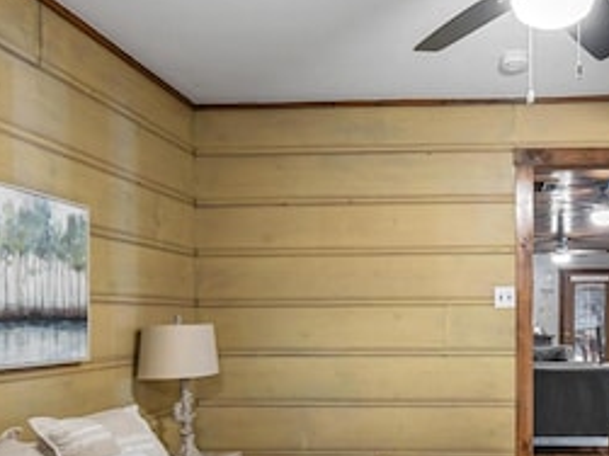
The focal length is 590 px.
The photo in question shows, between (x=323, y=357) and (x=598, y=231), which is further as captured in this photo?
(x=598, y=231)

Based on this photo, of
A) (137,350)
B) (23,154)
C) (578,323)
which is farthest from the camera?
(578,323)

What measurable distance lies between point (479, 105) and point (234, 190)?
1571 mm

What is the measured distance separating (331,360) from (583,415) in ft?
10.2

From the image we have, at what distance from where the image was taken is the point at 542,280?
429 inches

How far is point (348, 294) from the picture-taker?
11.9 feet

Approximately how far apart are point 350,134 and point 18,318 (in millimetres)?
2042

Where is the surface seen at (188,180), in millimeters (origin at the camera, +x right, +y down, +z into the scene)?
(-624, -244, 3942)

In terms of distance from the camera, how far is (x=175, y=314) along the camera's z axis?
144 inches

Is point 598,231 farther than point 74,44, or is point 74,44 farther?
point 598,231

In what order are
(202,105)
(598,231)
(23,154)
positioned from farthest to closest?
(598,231), (202,105), (23,154)

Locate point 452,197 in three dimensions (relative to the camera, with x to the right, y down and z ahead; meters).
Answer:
(0.91, -0.18, 3.54)

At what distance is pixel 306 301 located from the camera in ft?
12.2

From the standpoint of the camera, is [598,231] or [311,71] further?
[598,231]

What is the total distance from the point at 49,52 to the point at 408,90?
1.73 metres

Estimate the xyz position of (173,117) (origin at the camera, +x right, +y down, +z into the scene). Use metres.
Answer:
(-0.67, -0.58, 3.82)

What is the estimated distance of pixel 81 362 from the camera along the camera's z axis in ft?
9.31

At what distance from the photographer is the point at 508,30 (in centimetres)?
276

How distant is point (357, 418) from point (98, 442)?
5.72 ft

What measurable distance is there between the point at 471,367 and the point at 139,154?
2.13m

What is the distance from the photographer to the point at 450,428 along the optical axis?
11.0 feet

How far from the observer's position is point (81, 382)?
285 centimetres

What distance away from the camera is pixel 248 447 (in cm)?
366
